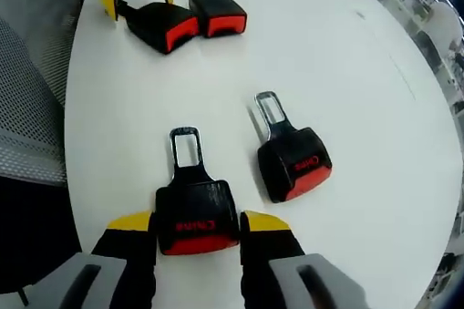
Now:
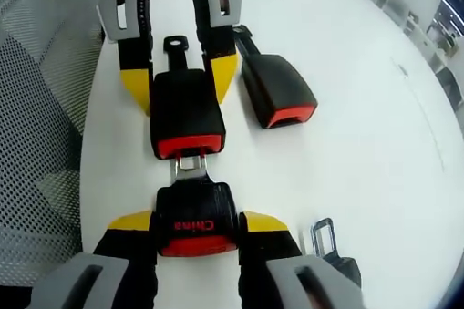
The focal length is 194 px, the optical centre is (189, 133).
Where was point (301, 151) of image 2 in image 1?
[238, 54]
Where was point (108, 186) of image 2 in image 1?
[83, 92]
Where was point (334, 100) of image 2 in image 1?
[272, 25]
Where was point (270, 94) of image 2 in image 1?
[201, 11]
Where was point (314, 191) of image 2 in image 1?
[255, 80]
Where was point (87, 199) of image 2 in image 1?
[67, 105]
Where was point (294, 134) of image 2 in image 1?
[232, 43]
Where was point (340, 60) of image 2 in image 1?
[282, 1]
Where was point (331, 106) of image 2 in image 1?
[269, 28]
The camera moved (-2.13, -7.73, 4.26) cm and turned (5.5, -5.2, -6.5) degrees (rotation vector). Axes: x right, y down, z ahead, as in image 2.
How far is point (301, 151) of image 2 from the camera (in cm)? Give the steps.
In image 1: (238, 54)
Lens distortion: too large to triangulate
Estimated depth ≈ 15.4 cm
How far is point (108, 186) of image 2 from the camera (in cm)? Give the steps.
In image 1: (83, 92)
Lens distortion: too large to triangulate
Estimated depth ≈ 13.9 cm
